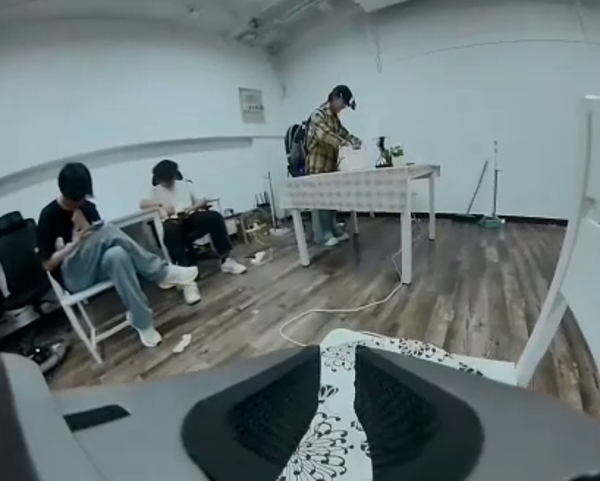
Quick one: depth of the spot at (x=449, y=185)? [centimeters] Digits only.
232.1
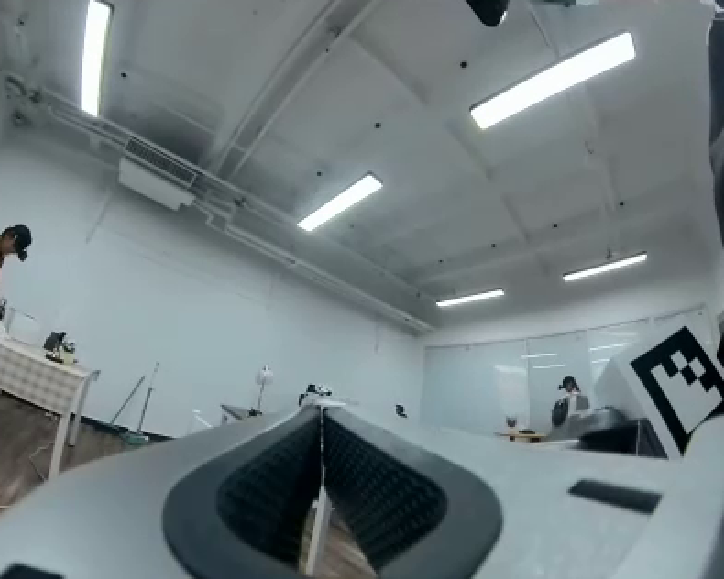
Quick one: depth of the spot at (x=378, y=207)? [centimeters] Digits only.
407.4
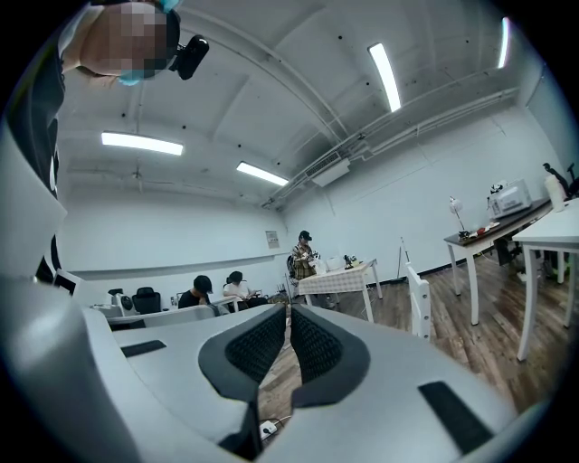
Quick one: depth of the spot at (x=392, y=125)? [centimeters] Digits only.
220.3
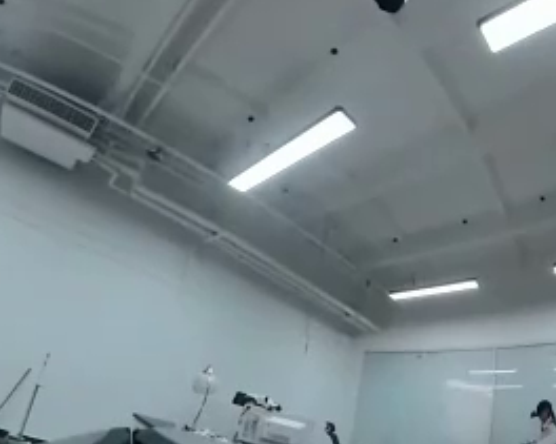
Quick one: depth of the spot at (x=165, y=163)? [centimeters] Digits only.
341.8
